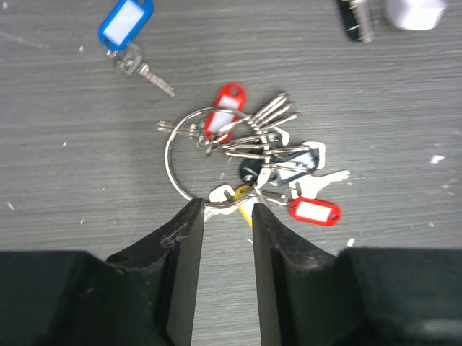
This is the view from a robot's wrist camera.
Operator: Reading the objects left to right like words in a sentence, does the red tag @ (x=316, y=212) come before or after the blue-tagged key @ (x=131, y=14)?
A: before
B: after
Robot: B
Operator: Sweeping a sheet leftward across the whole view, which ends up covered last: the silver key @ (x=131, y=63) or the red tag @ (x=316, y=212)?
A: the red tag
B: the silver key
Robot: B
